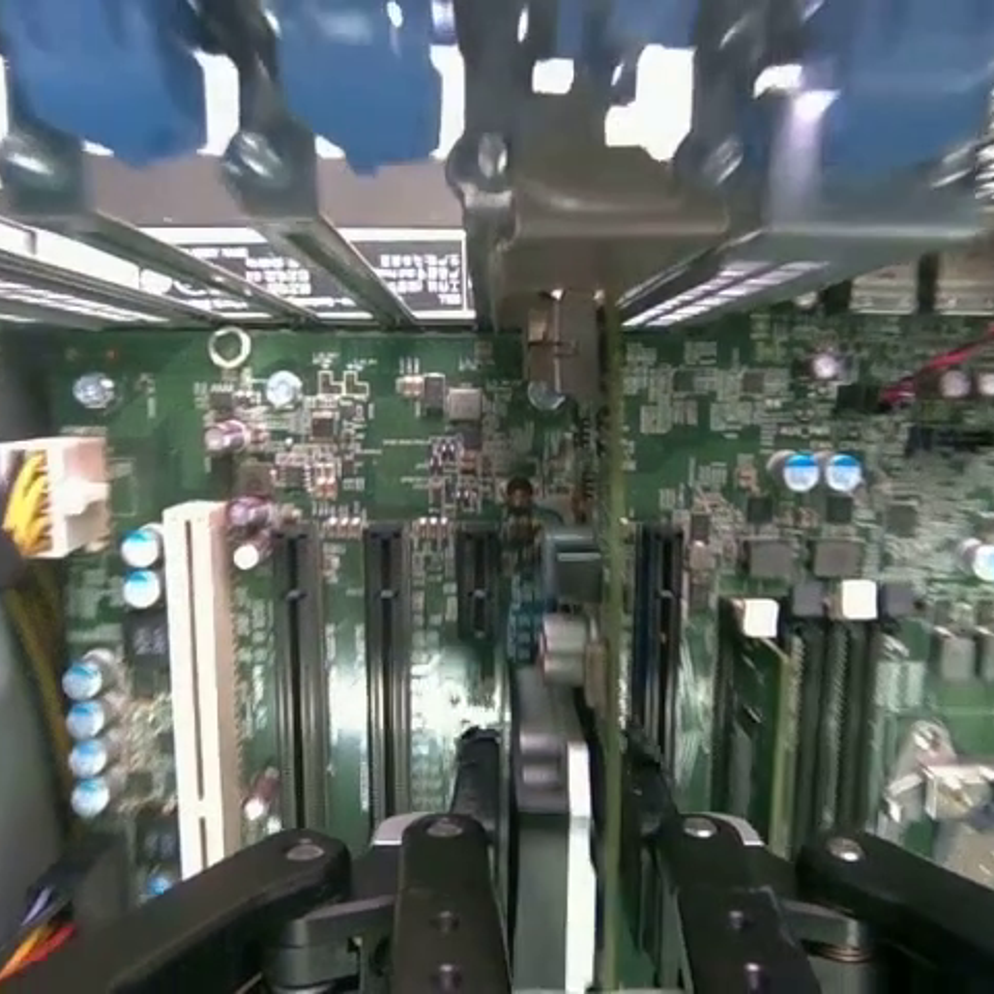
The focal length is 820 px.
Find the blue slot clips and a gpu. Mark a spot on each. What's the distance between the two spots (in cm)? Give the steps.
Blue slot clips: at (346, 75), depth ≈ 6.0 cm
Gpu: at (549, 798), depth ≈ 11.2 cm
Difference in the image plane ≈ 7.4 cm
Depth difference = 11.2 − 6.0 = 5.2 cm
Distance = √(difference in the image plane² + depth difference²) = √(7.4² + 5.2²) = 9.0 cm
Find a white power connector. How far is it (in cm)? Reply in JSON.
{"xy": [59, 493], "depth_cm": 16.0}
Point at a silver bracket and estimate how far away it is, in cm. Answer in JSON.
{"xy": [564, 226], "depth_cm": 7.7}
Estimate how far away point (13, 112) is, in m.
0.068
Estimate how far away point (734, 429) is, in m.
0.185
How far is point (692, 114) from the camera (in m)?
0.071
